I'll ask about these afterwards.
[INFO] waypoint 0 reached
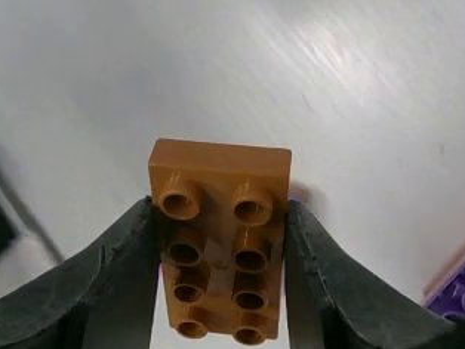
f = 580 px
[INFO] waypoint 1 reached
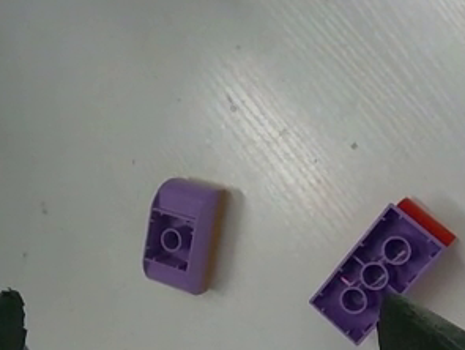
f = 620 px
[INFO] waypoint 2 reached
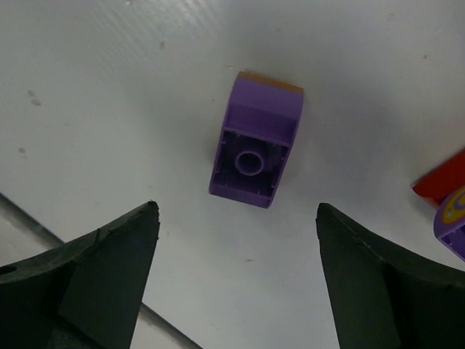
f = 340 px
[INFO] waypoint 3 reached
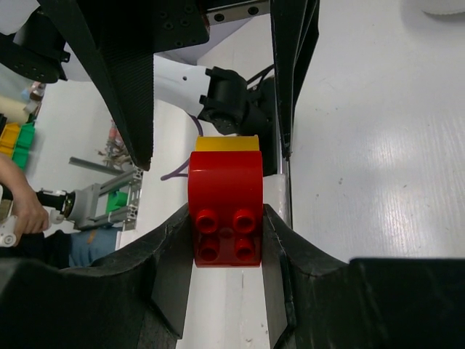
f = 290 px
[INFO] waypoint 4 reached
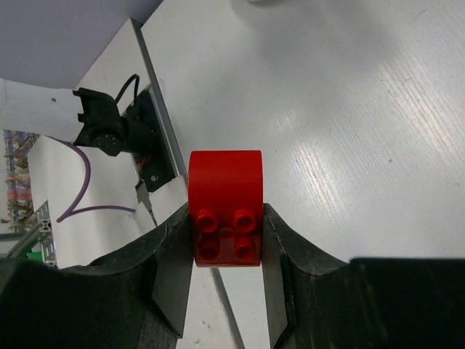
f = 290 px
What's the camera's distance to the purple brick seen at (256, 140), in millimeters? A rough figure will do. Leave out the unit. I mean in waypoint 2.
149

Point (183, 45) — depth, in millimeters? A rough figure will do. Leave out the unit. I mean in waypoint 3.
171

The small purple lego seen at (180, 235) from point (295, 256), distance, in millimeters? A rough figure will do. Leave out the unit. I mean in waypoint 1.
65

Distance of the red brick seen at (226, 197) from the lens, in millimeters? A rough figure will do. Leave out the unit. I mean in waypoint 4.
121

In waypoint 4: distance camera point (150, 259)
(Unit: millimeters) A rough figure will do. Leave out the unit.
77

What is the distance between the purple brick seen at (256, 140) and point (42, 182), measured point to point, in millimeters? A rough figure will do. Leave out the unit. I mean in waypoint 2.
154

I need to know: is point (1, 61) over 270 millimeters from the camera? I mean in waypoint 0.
yes

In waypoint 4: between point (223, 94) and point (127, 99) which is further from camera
point (127, 99)

